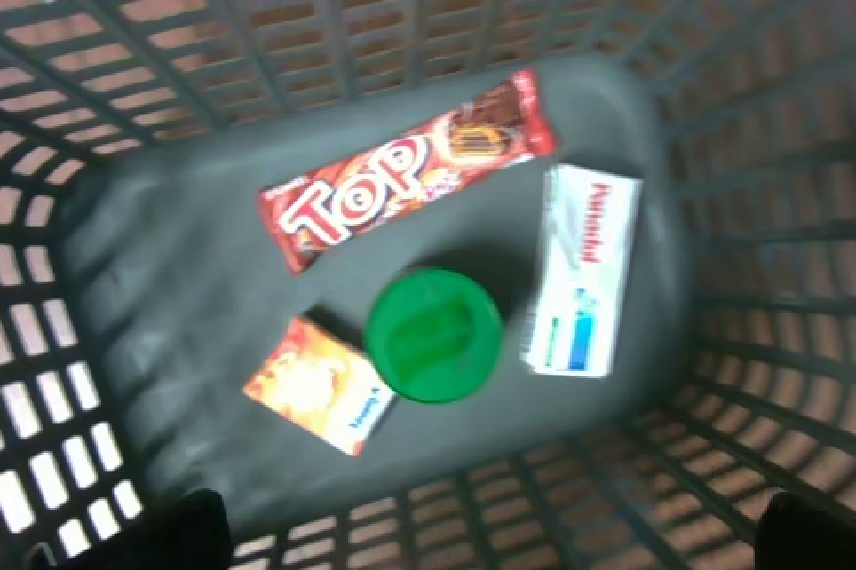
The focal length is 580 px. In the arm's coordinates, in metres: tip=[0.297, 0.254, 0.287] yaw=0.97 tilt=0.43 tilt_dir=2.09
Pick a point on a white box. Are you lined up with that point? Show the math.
White box: pixel (588, 196)
Spot straight below the gripper: (411, 360)
Error right in the image ≈ 0.108 m
Error up in the image ≈ 0.090 m
Image right, in the arm's axes = (cos(yaw), sin(yaw)) = (cos(0.97), sin(0.97)) = (0.565, 0.825)
Image up, in the arm's axes = (-sin(yaw), cos(yaw)) = (-0.825, 0.565)
Move = error right * image right + error up * image up = 0.108 * (0.565, 0.825) + 0.090 * (-0.825, 0.565) = (-0.013, 0.140) m
New position = tip + move = (0.297, 0.254) + (-0.013, 0.140) = (0.284, 0.394) m
Distance to move = sqrt((-0.013)^2 + 0.140^2) = 0.141 m
Lined up (within 0.02 m)? 0.141 >= 0.02, so no
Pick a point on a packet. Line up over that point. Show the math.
Packet: pixel (368, 189)
Spot straight below the gripper: (411, 360)
Error right in the image ≈ -0.021 m
Error up in the image ≈ 0.091 m
Image right, in the arm's axes = (cos(yaw), sin(yaw)) = (cos(0.97), sin(0.97)) = (0.565, 0.825)
Image up, in the arm's axes = (-sin(yaw), cos(yaw)) = (-0.825, 0.565)
Move = error right * image right + error up * image up = -0.021 * (0.565, 0.825) + 0.091 * (-0.825, 0.565) = (-0.087, 0.034) m
New position = tip + move = (0.297, 0.254) + (-0.087, 0.034) = (0.210, 0.288) m
Distance to move = sqrt((-0.087)^2 + 0.034^2) = 0.093 m
Already lined up (within 0.02 m)? 0.093 >= 0.02, so no
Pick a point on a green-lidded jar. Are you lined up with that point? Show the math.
Green-lidded jar: pixel (435, 327)
Spot straight below the gripper: (411, 360)
Error right in the image ≈ 0.012 m
Error up in the image ≈ 0.017 m
Image right, in the arm's axes = (cos(yaw), sin(yaw)) = (cos(0.97), sin(0.97)) = (0.565, 0.825)
Image up, in the arm's axes = (-sin(yaw), cos(yaw)) = (-0.825, 0.565)
Move = error right * image right + error up * image up = 0.012 * (0.565, 0.825) + 0.017 * (-0.825, 0.565) = (-0.007, 0.020) m
New position = tip + move = (0.297, 0.254) + (-0.007, 0.020) = (0.290, 0.274) m
Distance to move = sqrt((-0.007)^2 + 0.020^2) = 0.021 m
Lined up (within 0.02 m)? 0.021 >= 0.02, so no
